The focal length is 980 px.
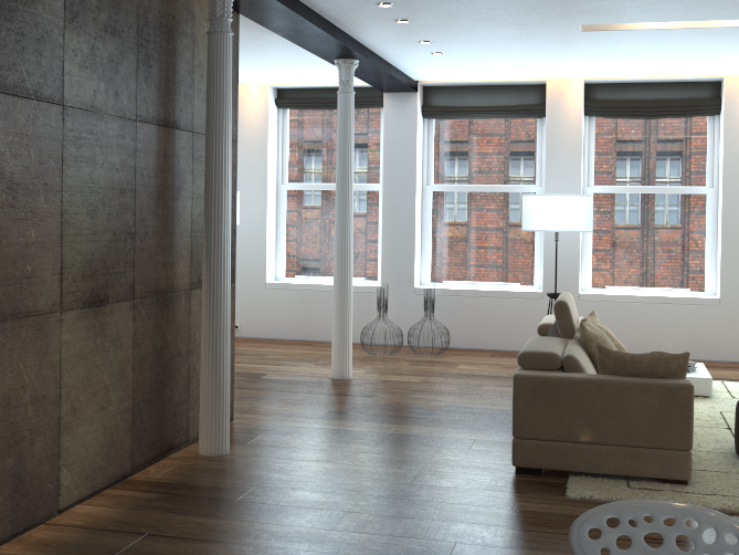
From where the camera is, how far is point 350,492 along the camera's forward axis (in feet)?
17.5

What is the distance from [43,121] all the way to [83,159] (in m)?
0.40

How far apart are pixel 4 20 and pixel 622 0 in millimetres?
4201

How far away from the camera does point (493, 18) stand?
7333mm

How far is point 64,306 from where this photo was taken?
4.82 m

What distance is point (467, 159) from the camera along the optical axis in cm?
1131

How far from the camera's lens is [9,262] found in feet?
14.3

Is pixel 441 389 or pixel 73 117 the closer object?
pixel 73 117

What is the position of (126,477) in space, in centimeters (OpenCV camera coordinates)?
(-136, 111, 552)

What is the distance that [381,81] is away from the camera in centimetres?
1018

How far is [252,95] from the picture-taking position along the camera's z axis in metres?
11.5

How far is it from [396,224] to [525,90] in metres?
2.11

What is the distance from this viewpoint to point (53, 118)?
465 centimetres

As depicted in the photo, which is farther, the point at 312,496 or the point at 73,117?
the point at 312,496

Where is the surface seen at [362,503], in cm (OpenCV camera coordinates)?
(-3, 117, 515)

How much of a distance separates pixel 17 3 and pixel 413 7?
3345 millimetres

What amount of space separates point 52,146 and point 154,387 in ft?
5.71

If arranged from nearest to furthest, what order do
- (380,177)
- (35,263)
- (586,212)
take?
(35,263) < (586,212) < (380,177)

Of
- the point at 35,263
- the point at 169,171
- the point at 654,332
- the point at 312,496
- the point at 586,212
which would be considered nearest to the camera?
the point at 35,263

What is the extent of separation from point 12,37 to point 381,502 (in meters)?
2.91

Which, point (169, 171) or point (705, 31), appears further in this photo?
point (705, 31)

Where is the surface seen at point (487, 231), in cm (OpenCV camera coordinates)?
(136, -53, 1127)

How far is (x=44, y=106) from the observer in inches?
180
